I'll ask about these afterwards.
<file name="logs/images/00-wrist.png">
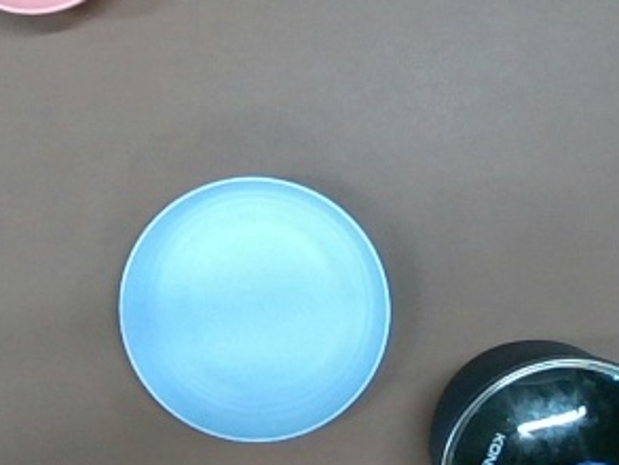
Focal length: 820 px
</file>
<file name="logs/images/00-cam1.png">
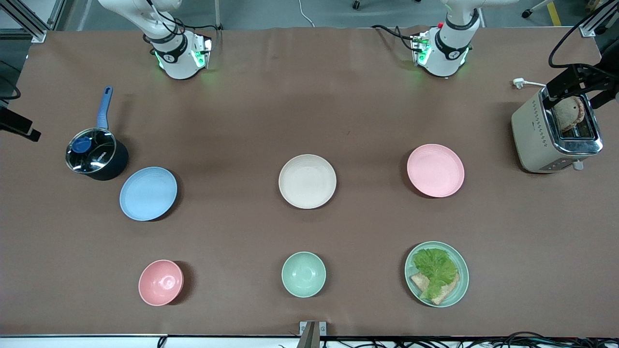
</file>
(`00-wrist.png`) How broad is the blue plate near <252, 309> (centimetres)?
20.0 cm
